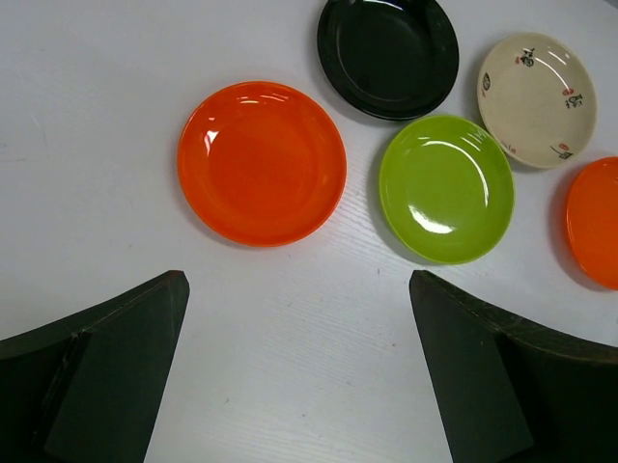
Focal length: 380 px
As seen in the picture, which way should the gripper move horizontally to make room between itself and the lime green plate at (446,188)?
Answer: Left
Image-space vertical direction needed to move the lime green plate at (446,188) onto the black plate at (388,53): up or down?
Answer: Up
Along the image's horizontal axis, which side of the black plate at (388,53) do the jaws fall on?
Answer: Left
